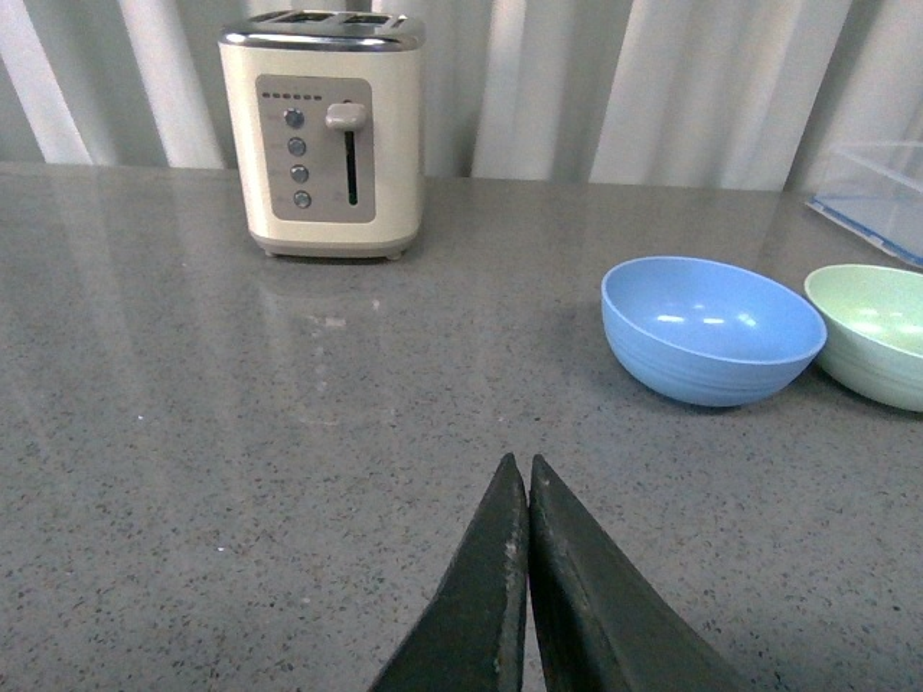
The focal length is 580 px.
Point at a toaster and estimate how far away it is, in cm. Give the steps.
Position in the image: (325, 85)
Endpoints: (234, 134), (421, 134)
Size in pixels = 421 - 234 = 187 px
True size ≈ 14.6 cm
Depth = focal length × true size / size in pixels = 580 × 14.6 / 187 = 45.3 cm
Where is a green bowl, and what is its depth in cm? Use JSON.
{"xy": [870, 306], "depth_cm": 42.7}
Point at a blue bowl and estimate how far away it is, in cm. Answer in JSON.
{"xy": [710, 332], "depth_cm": 41.1}
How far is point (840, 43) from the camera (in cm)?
68.7
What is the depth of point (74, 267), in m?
0.492
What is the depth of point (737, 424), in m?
0.349
